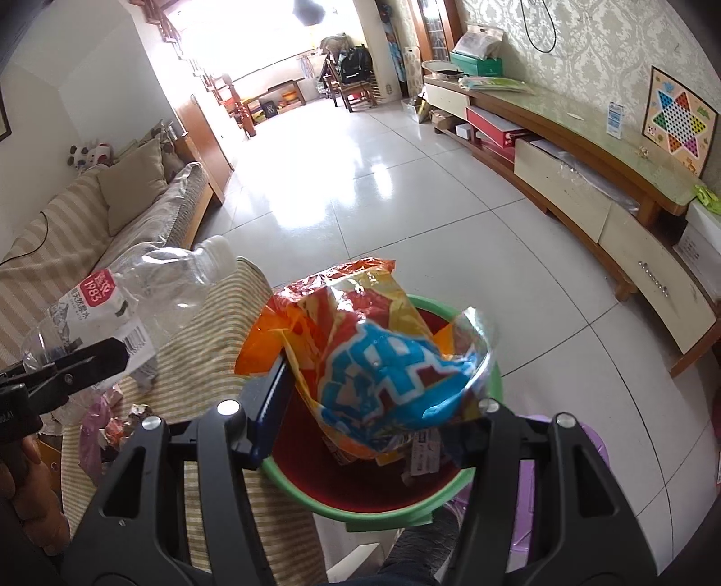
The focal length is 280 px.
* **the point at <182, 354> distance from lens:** 0.31 m
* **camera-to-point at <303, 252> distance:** 1.12 m
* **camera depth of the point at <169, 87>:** 1.24 m
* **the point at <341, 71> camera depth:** 2.18 m
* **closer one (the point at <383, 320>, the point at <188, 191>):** The point at <383, 320>
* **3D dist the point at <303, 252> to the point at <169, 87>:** 1.68 m
